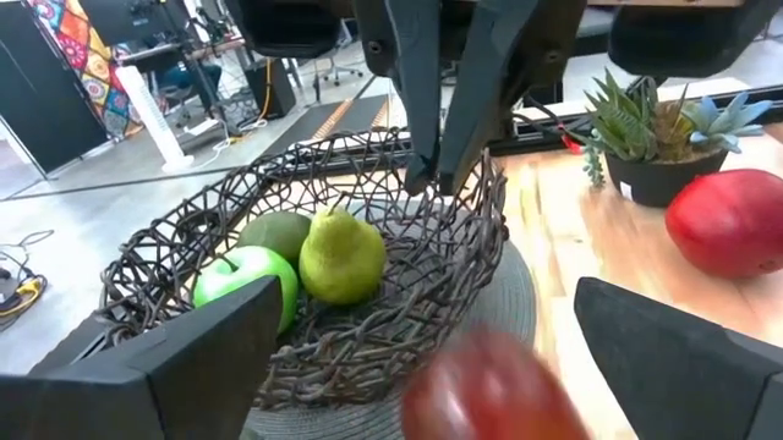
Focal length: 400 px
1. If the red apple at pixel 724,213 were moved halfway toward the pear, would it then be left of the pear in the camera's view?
no
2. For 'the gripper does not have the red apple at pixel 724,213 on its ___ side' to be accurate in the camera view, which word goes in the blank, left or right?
left
